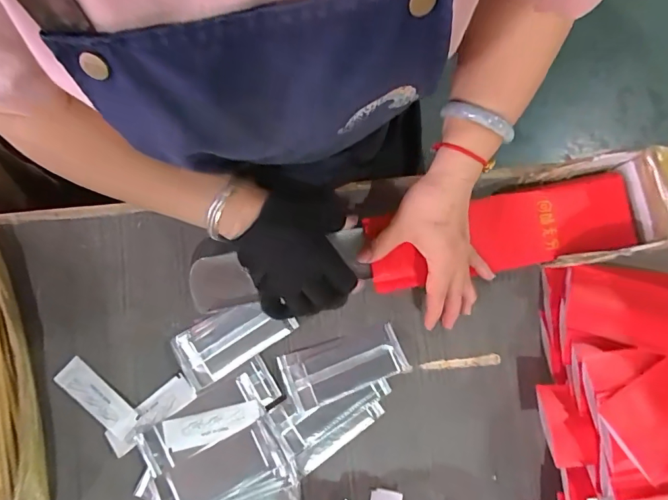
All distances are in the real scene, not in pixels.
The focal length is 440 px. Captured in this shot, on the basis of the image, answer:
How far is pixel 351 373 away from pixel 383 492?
0.400 ft

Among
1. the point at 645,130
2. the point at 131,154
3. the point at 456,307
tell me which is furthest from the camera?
the point at 645,130

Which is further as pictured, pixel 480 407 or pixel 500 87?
pixel 480 407

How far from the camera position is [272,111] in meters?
0.282

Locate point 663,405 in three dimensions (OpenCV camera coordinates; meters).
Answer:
(0.305, 0.145, 0.409)

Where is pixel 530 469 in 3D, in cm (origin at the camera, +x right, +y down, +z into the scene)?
(20.3, 22.9, 44.9)

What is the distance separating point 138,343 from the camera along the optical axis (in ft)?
1.437

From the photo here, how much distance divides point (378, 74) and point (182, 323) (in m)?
0.311

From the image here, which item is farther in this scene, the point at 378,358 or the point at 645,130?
the point at 645,130

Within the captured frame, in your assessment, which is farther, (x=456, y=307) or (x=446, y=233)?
(x=456, y=307)

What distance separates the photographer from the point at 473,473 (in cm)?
44.5

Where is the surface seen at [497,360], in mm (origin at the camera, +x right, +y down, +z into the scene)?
(173, 118, 463)

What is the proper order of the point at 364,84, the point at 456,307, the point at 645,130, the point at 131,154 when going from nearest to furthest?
1. the point at 364,84
2. the point at 131,154
3. the point at 456,307
4. the point at 645,130

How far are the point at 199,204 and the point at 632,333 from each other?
445mm

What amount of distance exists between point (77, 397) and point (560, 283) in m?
0.513

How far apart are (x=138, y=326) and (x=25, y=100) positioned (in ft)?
0.773

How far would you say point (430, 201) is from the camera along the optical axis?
40.0 centimetres

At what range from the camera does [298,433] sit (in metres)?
0.429

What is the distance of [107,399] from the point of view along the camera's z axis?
0.423 metres

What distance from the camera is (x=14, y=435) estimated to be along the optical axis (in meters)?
0.377

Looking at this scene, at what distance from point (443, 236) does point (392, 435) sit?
210 millimetres

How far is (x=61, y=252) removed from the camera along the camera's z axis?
0.451 metres

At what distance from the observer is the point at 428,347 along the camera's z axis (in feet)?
1.515
